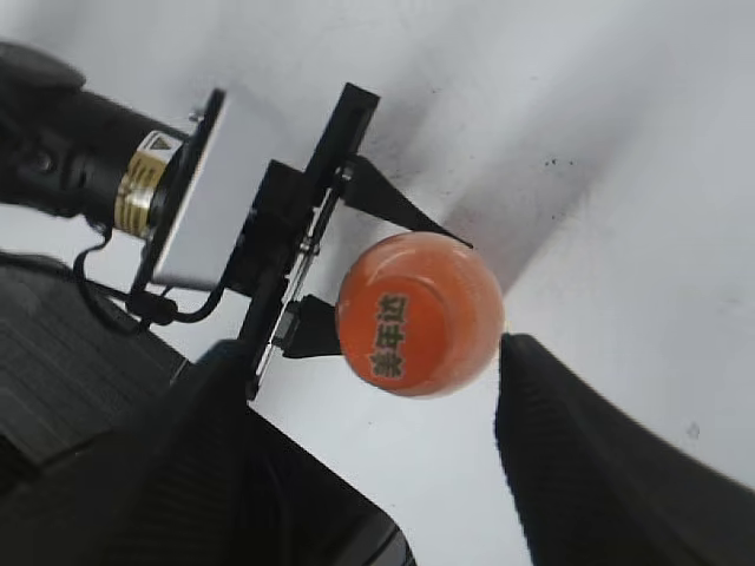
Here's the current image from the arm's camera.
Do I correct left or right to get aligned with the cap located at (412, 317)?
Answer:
I'm going with right.
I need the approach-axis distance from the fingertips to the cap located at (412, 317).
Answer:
That'd be 34 mm.
